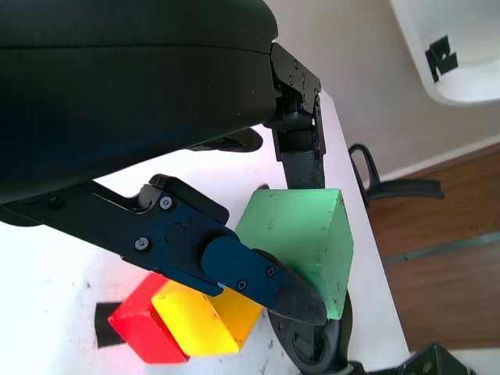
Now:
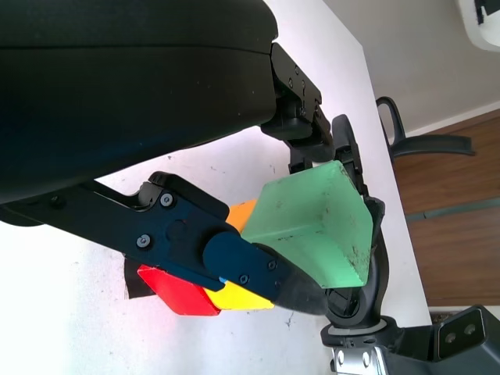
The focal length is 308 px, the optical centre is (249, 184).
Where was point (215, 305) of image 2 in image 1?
[183, 352]
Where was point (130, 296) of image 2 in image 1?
[99, 345]
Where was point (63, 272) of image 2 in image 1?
[32, 321]
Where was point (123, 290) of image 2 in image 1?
[92, 339]
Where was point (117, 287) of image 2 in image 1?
[86, 336]
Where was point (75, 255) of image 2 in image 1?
[46, 303]
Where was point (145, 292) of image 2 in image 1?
[115, 341]
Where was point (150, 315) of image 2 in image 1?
[118, 365]
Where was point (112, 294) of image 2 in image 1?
[81, 344]
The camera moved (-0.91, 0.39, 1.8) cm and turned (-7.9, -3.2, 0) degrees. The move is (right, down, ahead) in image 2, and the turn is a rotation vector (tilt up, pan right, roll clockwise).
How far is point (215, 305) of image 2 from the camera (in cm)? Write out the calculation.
In image 1: (183, 352)
Lens distortion: small
With the camera's turn undone = (183, 352) rotated by (7.9, 3.2, 0) degrees = (204, 299)
Parallax in x = 204 − 215 = -11 px
Pixels from centre = 204 − 249 = -45 px
Depth = (focal length × move right − pixels from centre × move ahead) / parallax = (308 × (-0.91) − (-45) × 1.8) / (-11) = (-280.28 − (-81)) / (-11) = -199.28 / (-11) = 18.1 cm
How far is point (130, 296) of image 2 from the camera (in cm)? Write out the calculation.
In image 1: (99, 345)
Lens distortion: small
With the camera's turn undone = (99, 345) rotated by (7.9, 3.2, 0) degrees = (128, 291)
Parallax in y = 291 − 296 = -5 px, too small to triangulate
Depth by eye ≈ 19.6 cm
